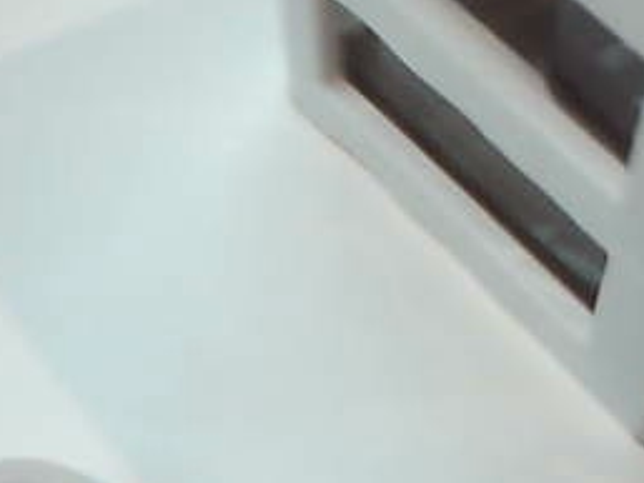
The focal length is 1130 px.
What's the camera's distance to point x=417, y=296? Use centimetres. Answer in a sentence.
From the lens, point x=417, y=296 is about 27.8cm away.
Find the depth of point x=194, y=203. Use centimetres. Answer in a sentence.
Along the camera's viewing axis, point x=194, y=203 is 30.3cm out.
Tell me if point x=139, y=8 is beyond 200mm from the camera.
yes
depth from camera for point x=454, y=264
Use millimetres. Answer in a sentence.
The camera is separated from point x=454, y=264 by 283mm.
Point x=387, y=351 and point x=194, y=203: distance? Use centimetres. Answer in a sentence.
The straight-line distance between point x=387, y=351 and point x=194, y=203 is 6.9cm.
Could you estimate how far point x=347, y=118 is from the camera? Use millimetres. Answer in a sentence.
From the lens, point x=347, y=118 is about 300mm away.
